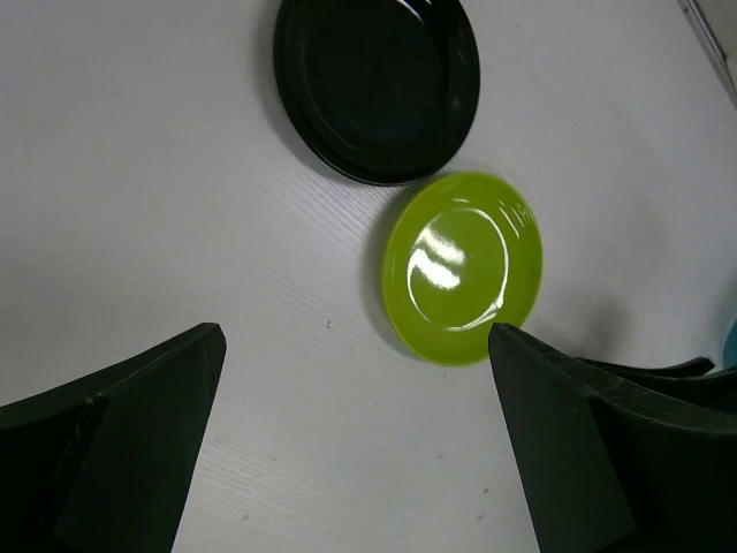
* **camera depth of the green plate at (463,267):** 359 millimetres
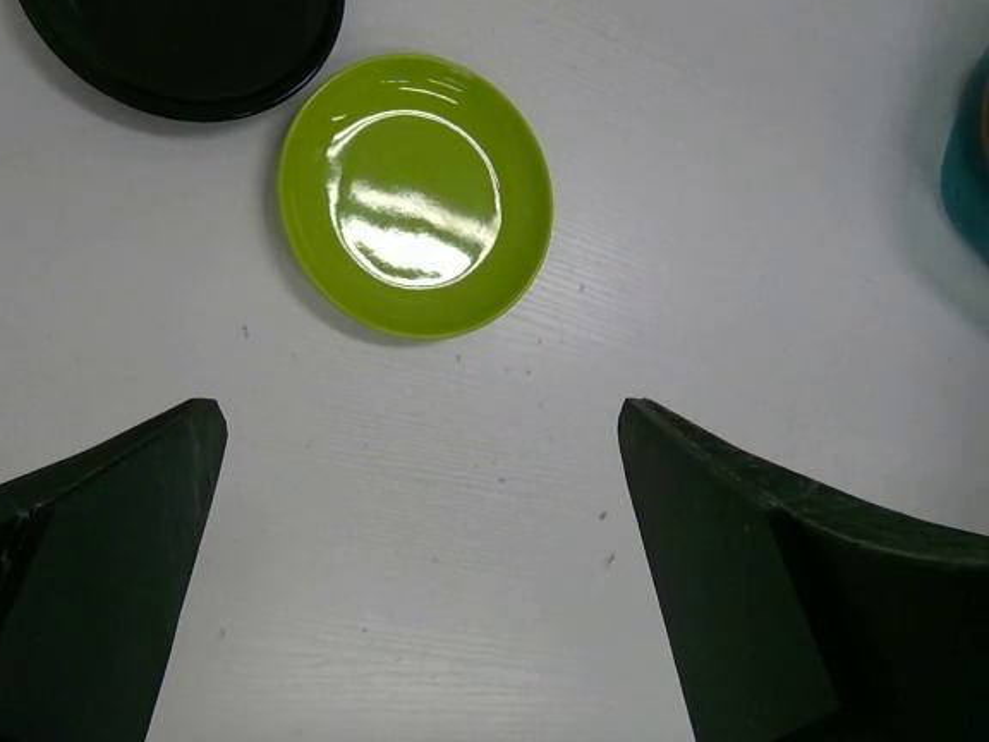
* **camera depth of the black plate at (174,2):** 321 millimetres
